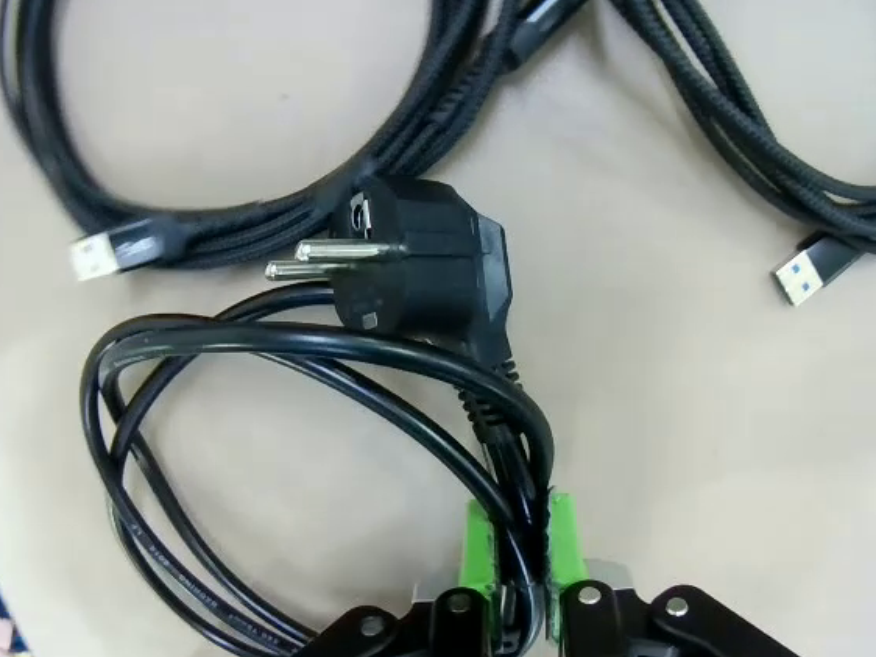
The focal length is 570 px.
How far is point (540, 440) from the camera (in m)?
0.13
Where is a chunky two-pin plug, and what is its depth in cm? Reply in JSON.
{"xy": [413, 264], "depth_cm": 11.8}
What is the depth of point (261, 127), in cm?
14.8
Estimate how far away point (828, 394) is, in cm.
14.0
